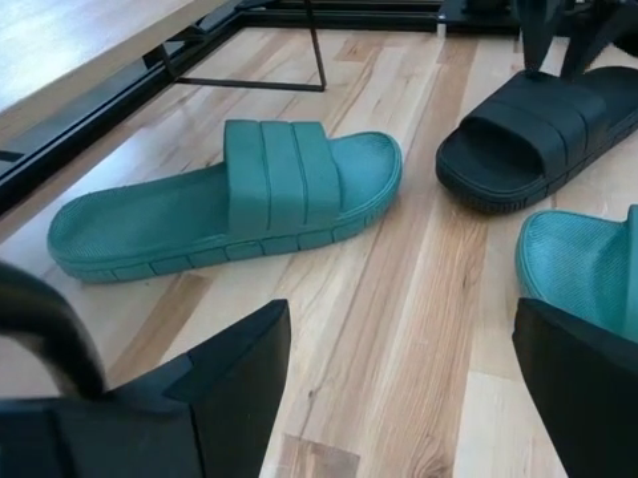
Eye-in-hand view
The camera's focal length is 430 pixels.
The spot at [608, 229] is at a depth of 0.255m.
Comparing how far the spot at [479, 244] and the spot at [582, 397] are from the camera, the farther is the spot at [479, 244].
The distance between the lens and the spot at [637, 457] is 0.060m.
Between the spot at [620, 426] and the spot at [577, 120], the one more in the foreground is the spot at [620, 426].
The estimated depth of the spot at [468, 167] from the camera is 0.314m.
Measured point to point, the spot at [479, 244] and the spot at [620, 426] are 0.241m apart.
